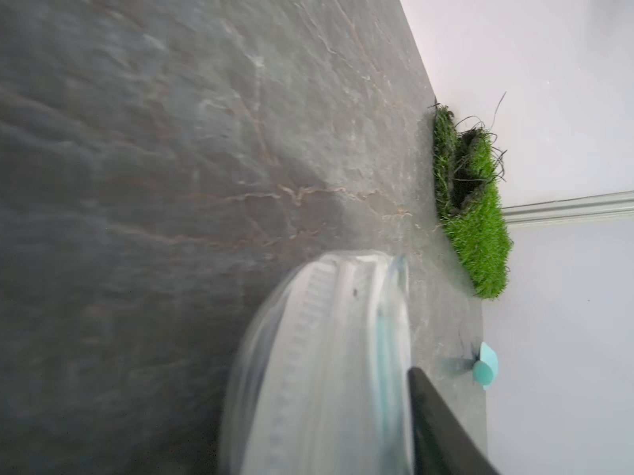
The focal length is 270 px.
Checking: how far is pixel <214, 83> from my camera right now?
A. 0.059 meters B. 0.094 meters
B
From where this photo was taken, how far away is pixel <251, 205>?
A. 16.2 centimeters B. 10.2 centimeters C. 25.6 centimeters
B
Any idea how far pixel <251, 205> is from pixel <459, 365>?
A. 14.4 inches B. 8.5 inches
A
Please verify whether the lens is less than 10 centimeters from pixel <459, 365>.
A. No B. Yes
A
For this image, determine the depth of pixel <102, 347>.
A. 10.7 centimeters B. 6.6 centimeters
B
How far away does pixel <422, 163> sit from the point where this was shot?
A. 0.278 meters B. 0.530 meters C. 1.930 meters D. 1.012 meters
A
